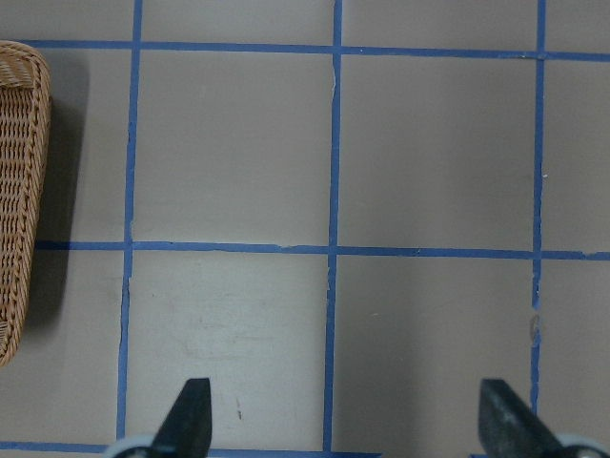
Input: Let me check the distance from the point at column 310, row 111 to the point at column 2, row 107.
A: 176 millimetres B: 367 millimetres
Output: B: 367 millimetres
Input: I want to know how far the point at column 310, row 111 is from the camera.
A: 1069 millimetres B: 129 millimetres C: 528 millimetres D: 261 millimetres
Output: C: 528 millimetres
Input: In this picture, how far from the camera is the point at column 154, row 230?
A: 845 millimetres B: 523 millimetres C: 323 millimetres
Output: B: 523 millimetres
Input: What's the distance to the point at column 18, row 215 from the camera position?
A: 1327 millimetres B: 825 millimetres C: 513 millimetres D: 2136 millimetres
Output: C: 513 millimetres
